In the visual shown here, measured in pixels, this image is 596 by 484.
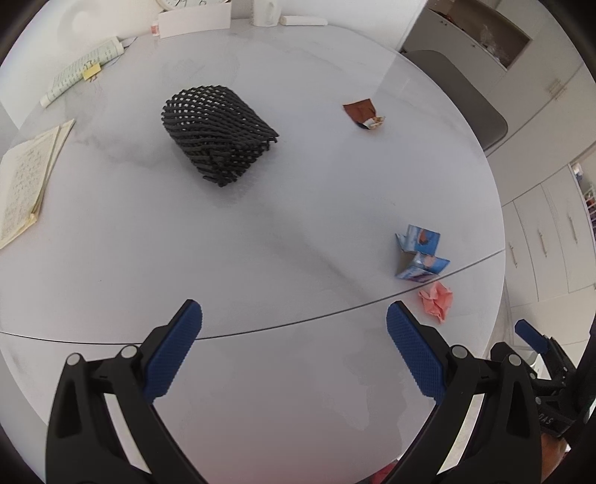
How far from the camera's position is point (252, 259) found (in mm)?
218

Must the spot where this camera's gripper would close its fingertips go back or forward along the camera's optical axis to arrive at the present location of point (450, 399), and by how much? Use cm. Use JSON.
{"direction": "back", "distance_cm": 8.8}

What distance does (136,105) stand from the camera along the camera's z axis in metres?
0.253

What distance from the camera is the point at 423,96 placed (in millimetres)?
407

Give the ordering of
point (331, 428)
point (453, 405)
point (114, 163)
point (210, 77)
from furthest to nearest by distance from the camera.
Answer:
point (210, 77), point (114, 163), point (331, 428), point (453, 405)

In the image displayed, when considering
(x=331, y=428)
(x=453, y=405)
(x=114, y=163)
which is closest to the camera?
(x=453, y=405)

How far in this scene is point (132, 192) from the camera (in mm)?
214

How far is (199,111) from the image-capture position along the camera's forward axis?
19.9 centimetres

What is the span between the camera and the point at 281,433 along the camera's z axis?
168 millimetres

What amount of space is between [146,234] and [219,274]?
0.300 ft

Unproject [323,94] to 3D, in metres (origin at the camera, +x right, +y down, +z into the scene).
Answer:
(0.048, -0.244, 0.320)

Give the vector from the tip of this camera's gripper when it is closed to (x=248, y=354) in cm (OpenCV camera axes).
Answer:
(-4.2, 6.7, 6.0)

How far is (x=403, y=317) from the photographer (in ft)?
0.299

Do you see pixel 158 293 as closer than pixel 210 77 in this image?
Yes

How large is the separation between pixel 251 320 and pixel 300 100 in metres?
0.311

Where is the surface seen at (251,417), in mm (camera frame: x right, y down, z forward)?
(-41, 166, 170)

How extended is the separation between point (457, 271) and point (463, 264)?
0.020 metres

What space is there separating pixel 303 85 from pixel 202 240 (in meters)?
0.299

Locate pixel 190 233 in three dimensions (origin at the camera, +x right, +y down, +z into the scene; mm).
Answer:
(-103, -9, 214)

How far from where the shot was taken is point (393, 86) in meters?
0.387

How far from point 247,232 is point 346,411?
0.702ft

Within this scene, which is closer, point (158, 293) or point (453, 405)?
point (453, 405)

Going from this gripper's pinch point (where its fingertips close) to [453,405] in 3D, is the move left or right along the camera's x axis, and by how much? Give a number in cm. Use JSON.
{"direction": "right", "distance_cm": 4.5}

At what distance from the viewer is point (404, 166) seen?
0.985 ft

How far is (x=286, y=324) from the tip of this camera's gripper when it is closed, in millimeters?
87

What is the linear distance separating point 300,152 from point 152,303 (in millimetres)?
238

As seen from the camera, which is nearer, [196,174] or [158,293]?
[158,293]
